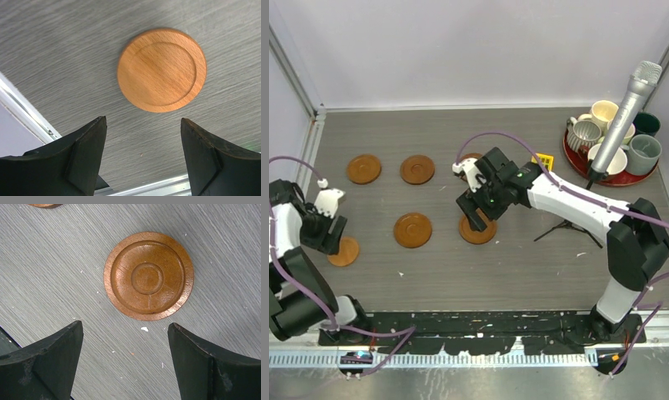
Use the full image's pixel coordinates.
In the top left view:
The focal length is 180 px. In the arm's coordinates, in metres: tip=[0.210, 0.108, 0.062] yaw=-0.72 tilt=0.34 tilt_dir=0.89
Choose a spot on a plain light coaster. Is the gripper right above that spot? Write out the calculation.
Plain light coaster: pixel (162, 69)
Spot straight below the gripper: (144, 94)
Error right in the picture ≈ 0.018 m
Error up in the picture ≈ 0.028 m
Picture right, in the arm's axes = (cos(yaw), sin(yaw)) = (cos(-0.72), sin(-0.72)) = (0.752, -0.659)
Picture up, in the arm's axes = (-sin(yaw), cos(yaw)) = (0.659, 0.752)
Move = error right × picture right + error up × picture up = 0.018 × (0.752, -0.659) + 0.028 × (0.659, 0.752) = (0.032, 0.009) m
Target = tip + move = (0.210, 0.108) + (0.032, 0.009) = (0.242, 0.117) m
Length of the move = √(0.032² + 0.009²) = 0.033 m
Lined up (within 0.02 m)? 0.033 ≥ 0.02, so no
